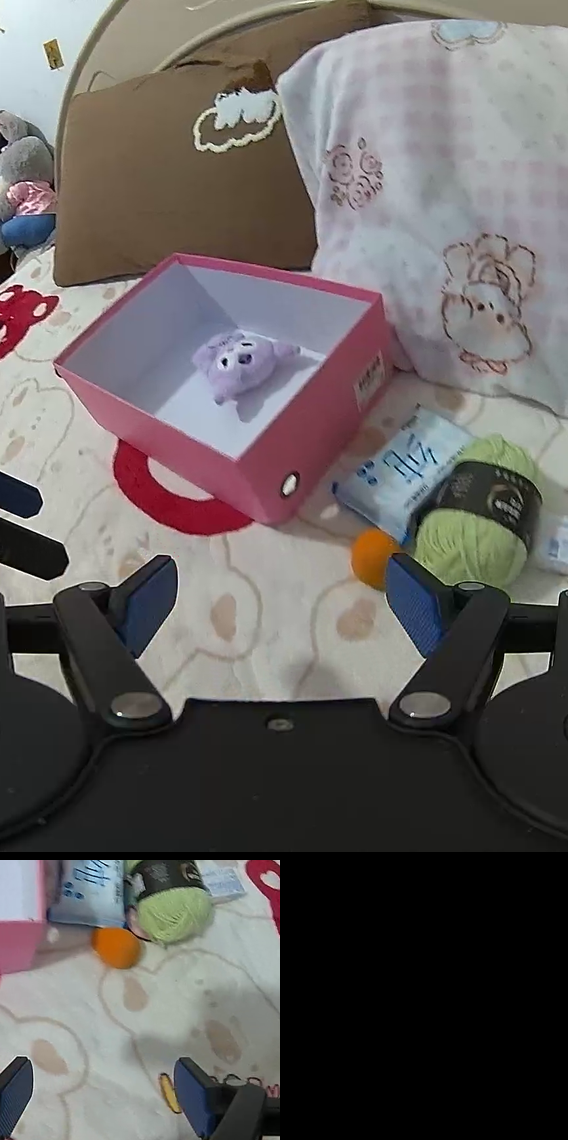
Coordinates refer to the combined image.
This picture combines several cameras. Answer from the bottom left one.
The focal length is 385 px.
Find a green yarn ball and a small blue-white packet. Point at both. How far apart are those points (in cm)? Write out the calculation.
Green yarn ball: at (170, 895), depth: about 37.3 cm
Small blue-white packet: at (224, 882), depth: about 45.5 cm
Offset across the image: about 9.4 cm
Depth offset = 45.5 - 37.3 = 8.2 cm
Distance = sqrt(offset across the image^2 + depth offset^2) = sqrt(9.4^2 + 8.2^2) = 12.5 cm
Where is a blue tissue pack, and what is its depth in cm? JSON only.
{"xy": [90, 884], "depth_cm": 40.0}
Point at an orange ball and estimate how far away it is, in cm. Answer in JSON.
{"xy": [117, 948], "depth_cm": 38.0}
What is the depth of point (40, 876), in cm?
28.7
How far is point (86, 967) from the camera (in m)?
0.39
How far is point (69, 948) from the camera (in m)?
0.39
